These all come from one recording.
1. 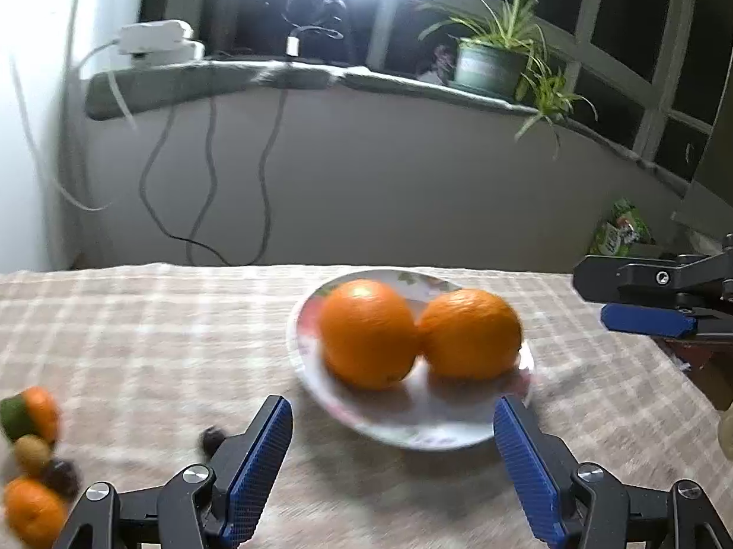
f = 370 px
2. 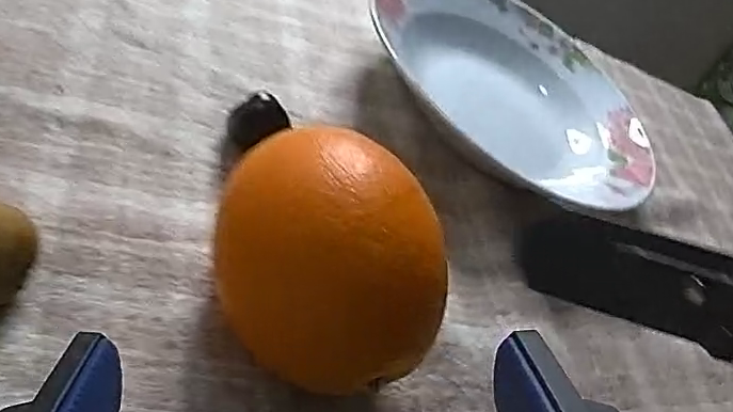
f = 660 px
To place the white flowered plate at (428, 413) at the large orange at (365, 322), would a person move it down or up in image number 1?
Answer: Up
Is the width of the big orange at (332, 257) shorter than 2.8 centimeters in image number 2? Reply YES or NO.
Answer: NO
